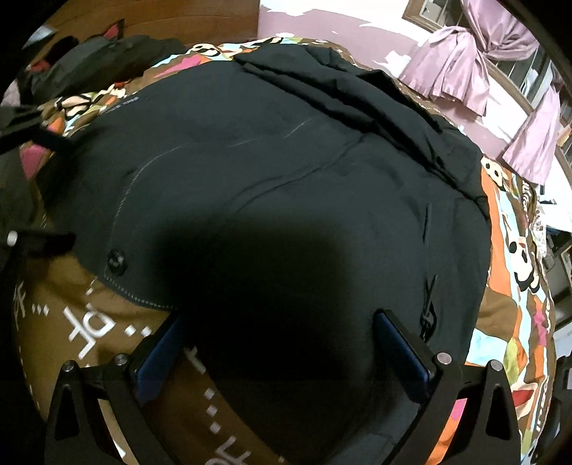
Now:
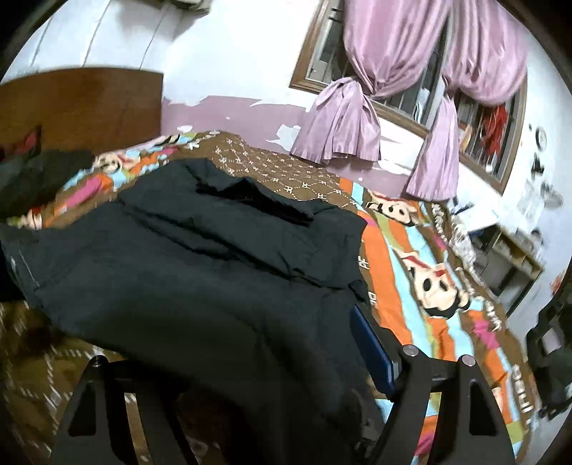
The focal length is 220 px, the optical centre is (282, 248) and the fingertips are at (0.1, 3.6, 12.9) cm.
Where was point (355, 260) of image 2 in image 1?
[479, 180]
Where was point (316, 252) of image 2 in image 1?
[450, 155]
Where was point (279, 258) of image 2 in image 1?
[425, 142]
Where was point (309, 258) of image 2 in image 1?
[446, 156]
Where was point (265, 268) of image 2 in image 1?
[407, 149]
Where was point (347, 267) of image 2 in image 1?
[474, 181]
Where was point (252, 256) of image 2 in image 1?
[400, 131]
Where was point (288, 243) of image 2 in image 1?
[431, 133]
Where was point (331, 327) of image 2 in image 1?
[464, 226]
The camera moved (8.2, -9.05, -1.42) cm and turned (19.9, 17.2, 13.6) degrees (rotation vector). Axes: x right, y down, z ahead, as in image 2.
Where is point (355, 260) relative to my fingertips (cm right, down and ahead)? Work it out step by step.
Same point in image 1: (479, 180)
Lens distortion: too large to triangulate
Depth ≈ 35.0 cm
Right of the camera ≈ 12.1 cm
Down from the camera ≈ 2.1 cm
Offset = (right, down, depth) − fingertips = (12.1, 2.1, 35.0) − (0.1, 3.6, 12.9) = (12.0, -1.5, 22.1) cm
Would the fingertips close on that exact spot? no
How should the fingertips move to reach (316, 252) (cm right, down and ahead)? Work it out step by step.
Same point in image 1: (450, 155)
Lens distortion: too large to triangulate
Depth ≈ 33.5 cm
Right of the camera = (x − centre x) × depth ÷ focal length = (316 − 282) × 33.5 ÷ 220 = 5.2 cm
Down from the camera = (y − centre y) × depth ÷ focal length = (252 − 248) × 33.5 ÷ 220 = 0.6 cm
Offset = (right, down, depth) − fingertips = (5.2, 0.6, 33.5) − (0.1, 3.6, 12.9) = (5.1, -3.0, 20.6) cm
Would the fingertips close on that exact spot? no
